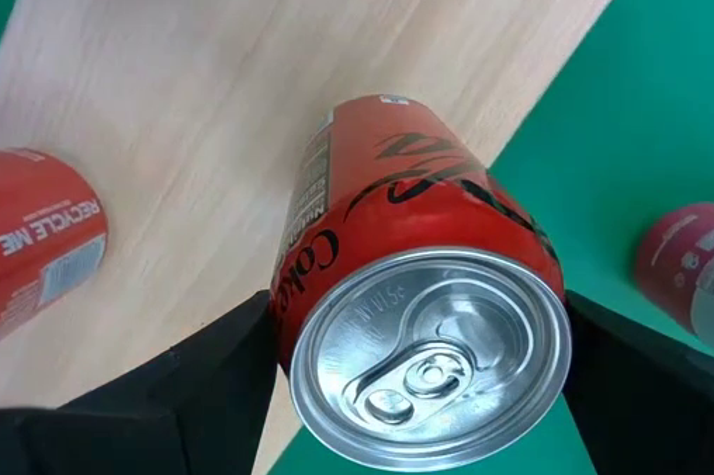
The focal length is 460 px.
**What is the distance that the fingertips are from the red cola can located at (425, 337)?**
~1.9 centimetres

